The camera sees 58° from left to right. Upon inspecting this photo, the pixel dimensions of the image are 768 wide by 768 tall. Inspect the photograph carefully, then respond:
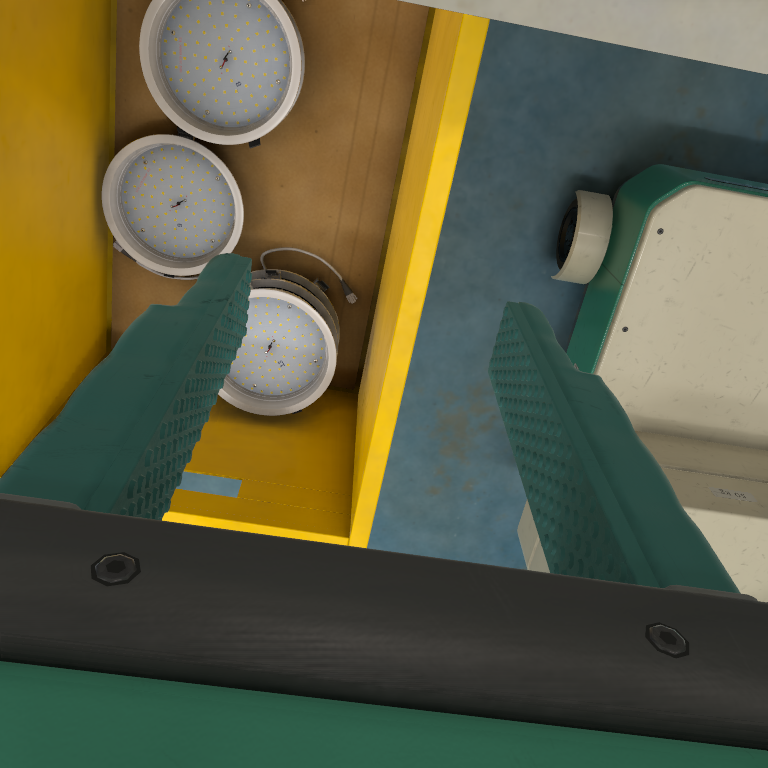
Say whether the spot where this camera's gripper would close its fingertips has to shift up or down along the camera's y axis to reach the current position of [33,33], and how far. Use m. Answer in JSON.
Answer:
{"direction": "up", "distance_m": 0.292}

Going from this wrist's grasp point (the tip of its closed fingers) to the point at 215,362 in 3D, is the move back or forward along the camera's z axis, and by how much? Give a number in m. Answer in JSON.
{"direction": "back", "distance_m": 0.047}

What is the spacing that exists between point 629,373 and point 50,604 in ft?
3.42

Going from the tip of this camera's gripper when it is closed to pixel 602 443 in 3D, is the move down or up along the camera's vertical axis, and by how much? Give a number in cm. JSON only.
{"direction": "down", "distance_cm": 3.1}

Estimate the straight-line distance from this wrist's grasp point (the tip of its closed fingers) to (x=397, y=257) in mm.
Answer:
534

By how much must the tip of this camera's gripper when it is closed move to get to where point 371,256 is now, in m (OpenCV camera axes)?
(-0.014, -0.148, 0.708)

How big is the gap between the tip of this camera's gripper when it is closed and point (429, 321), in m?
1.03

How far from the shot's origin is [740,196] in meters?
0.91

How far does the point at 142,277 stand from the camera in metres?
0.93

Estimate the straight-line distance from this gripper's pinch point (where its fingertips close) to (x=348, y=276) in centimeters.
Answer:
73.2

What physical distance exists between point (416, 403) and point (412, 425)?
4.8 cm

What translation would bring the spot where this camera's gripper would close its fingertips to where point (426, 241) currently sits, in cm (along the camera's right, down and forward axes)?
(3.8, -9.9, 37.5)

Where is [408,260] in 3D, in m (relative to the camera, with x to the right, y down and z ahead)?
(0.021, -0.107, 0.605)

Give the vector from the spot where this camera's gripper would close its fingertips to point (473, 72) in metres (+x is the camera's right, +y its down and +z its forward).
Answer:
(0.070, -0.214, 0.317)

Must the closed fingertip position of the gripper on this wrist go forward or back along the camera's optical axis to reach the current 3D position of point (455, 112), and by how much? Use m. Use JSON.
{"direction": "forward", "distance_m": 0.329}

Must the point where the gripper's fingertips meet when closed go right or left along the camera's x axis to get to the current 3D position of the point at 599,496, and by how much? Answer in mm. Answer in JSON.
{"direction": "right", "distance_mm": 40}

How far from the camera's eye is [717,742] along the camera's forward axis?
0.219 ft

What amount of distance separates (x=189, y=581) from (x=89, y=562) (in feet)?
0.03

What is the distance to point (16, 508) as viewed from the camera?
76 millimetres

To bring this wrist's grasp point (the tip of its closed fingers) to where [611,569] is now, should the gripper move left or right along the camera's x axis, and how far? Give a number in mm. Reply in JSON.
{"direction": "right", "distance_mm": 38}
